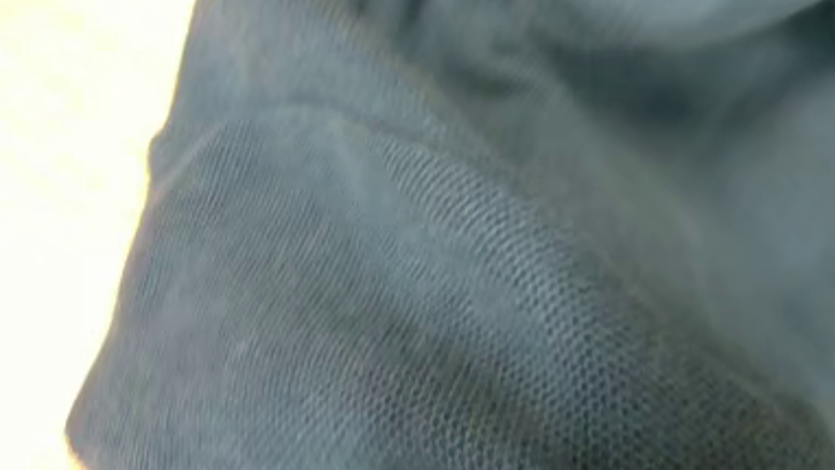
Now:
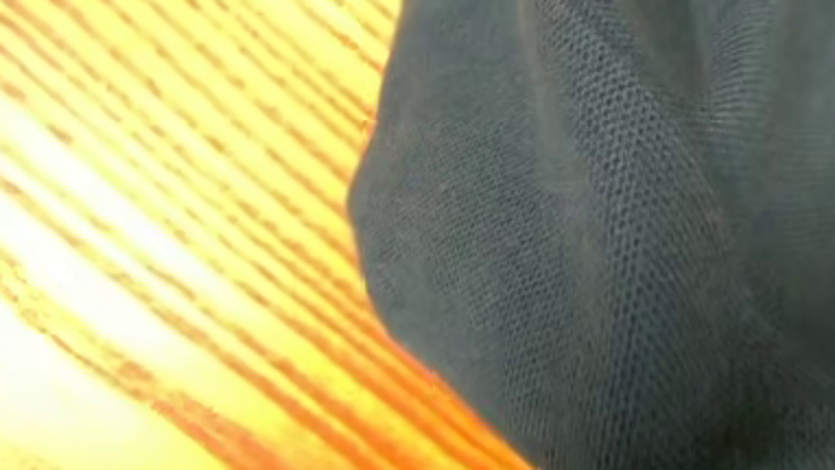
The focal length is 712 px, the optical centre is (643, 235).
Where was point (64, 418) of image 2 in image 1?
out of view
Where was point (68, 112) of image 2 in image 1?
out of view
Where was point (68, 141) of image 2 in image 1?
out of view
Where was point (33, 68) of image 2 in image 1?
out of view
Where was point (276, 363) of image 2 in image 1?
out of view
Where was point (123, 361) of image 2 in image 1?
out of view
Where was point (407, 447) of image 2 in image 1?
out of view
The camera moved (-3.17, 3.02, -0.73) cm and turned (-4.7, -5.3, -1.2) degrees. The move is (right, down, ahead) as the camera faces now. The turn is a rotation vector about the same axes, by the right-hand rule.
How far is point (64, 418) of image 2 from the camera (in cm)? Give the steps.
In image 1: out of view, so can't triangulate
Estimated depth ~ 17.9 cm
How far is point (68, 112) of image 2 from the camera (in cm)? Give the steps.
In image 1: out of view, so can't triangulate
Estimated depth ~ 16.8 cm
